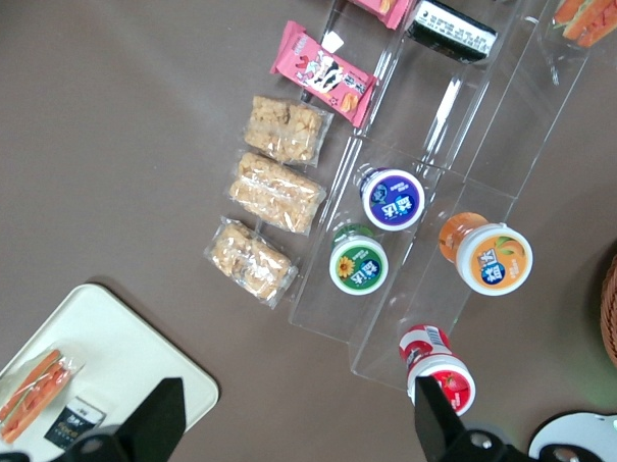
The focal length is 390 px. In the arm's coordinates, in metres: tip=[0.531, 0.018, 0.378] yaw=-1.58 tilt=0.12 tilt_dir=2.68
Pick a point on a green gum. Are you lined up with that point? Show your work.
Green gum: at (358, 266)
Spot straight below the gripper: (337, 217)
Gap right in the picture ≈ 0.025 m
Gap up in the picture ≈ -0.018 m
Picture right, in the arm's axes = (cos(yaw), sin(yaw)) = (cos(-1.58), sin(-1.58)) = (-0.009, -1.000)
Picture up, in the arm's axes = (-sin(yaw), cos(yaw)) = (1.000, -0.009)
Move = gap right × picture right + gap up × picture up = 0.025 × (-0.009, -1.000) + (-0.018) × (1.000, -0.009) = (-0.018, -0.025) m
Goal = tip + move = (0.531, 0.018) + (-0.018, -0.025) = (0.513, -0.007) m
Distance to move = √((-0.018)² + (-0.025)²) = 0.031 m
Lined up (within 0.02 m)? 0.031 ≥ 0.02, so no
